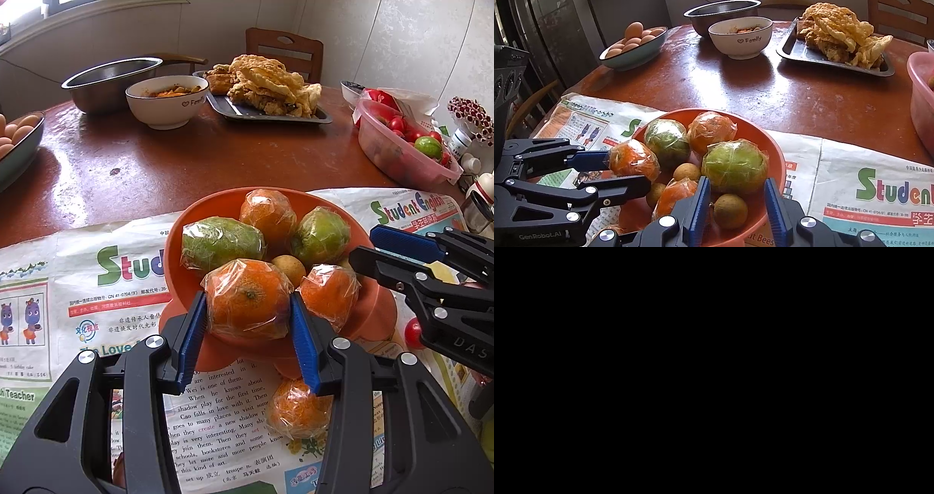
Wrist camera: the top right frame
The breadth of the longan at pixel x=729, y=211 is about 24 millimetres.
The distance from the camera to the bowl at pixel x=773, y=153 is 161 millimetres.
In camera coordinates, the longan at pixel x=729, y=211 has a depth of 128 millimetres.
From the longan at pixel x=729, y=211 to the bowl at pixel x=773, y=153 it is 59 millimetres.
